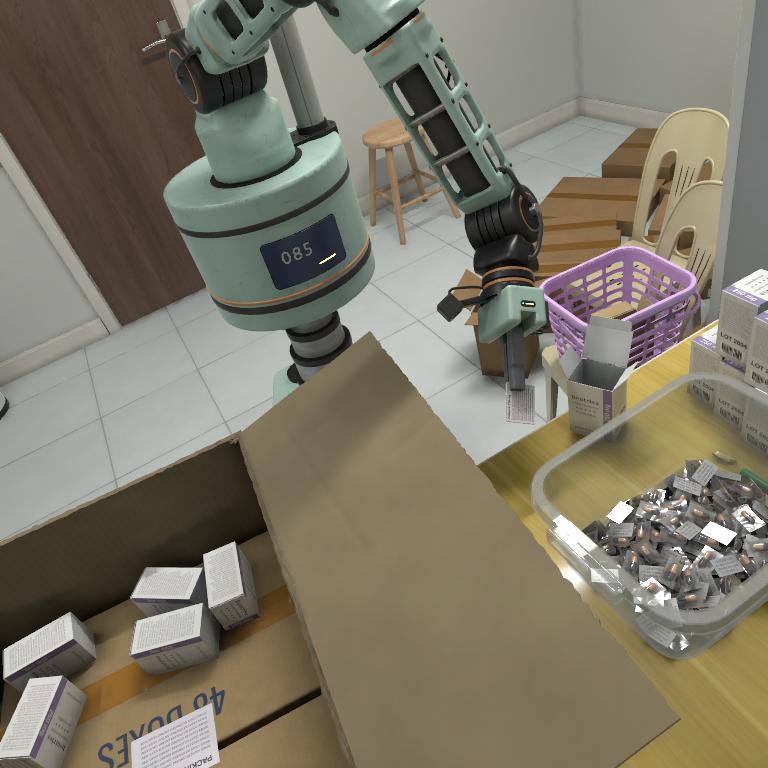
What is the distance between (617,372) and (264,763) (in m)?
0.607

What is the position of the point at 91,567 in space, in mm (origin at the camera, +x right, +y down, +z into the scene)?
(-399, 250, 846)

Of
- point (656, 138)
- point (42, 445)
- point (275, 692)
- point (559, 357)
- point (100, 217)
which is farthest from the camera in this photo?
point (100, 217)

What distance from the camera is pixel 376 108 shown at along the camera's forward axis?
2.962 metres

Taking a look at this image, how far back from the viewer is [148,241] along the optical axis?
2.768 metres

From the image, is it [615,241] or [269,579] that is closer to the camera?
[269,579]

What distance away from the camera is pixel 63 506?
204.2cm

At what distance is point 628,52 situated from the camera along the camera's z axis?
10.007ft

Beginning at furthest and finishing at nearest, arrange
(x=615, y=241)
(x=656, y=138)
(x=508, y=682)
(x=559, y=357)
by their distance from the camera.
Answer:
(x=615, y=241) → (x=656, y=138) → (x=559, y=357) → (x=508, y=682)

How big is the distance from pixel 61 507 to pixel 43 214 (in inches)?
48.49

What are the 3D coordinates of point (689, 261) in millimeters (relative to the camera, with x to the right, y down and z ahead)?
(679, -272, 1378)

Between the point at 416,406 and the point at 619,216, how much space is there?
6.848ft

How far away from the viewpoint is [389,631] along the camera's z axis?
53.6cm

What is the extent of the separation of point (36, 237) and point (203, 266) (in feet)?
6.004

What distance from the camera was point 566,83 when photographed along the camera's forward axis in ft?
11.136

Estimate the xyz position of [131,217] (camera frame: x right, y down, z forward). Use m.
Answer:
(-1.094, -0.721, 2.687)

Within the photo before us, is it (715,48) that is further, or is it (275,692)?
(715,48)

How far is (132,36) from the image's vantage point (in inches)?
93.64

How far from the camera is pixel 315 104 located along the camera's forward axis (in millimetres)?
1138

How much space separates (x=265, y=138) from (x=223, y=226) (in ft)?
0.530

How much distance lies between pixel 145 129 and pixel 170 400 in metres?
1.138

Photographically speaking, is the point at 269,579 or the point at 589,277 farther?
the point at 589,277

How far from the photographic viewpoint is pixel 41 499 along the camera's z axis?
2.096 metres
